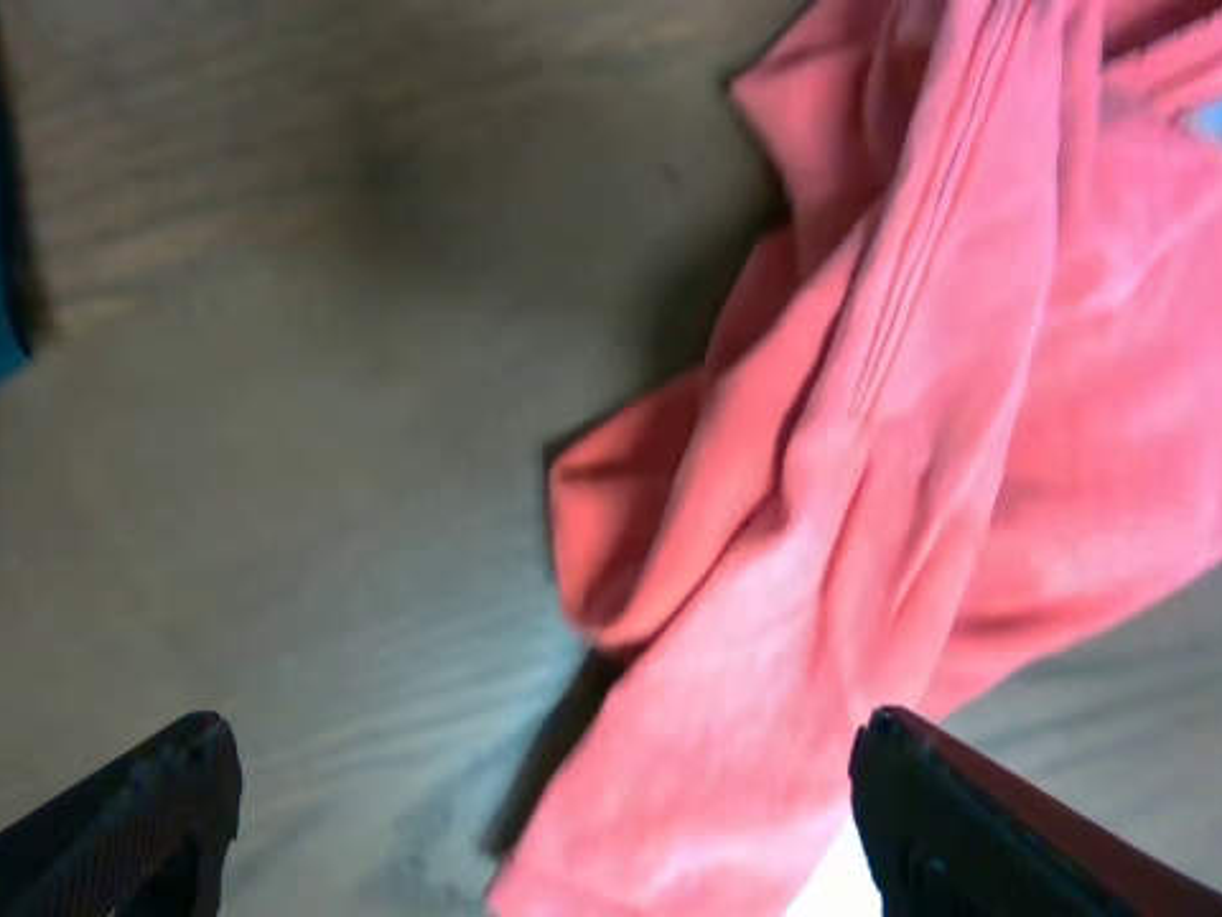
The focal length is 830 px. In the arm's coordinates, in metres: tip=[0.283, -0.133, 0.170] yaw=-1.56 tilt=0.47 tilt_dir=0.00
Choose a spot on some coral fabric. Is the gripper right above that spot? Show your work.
Coral fabric: pixel (1014, 403)
Spot straight below the gripper: (541, 569)
Gap right in the image ≈ 0.131 m
Gap up in the image ≈ 0.052 m
Image right, in the arm's axes = (cos(yaw), sin(yaw)) = (cos(-1.56), sin(-1.56)) = (0.011, -1.000)
Image up, in the arm's axes = (-sin(yaw), cos(yaw)) = (1.000, 0.011)
Move = gap right × image right + gap up × image up = 0.131 × (0.011, -1.000) + 0.052 × (1.000, 0.011) = (0.053, -0.130) m
Goal = tip + move = (0.283, -0.133) + (0.053, -0.130) = (0.336, -0.263) m
Length of the move = √(0.053² + (-0.130)²) = 0.140 m
Lined up (within 0.02 m)? 0.140 ≥ 0.02, so no
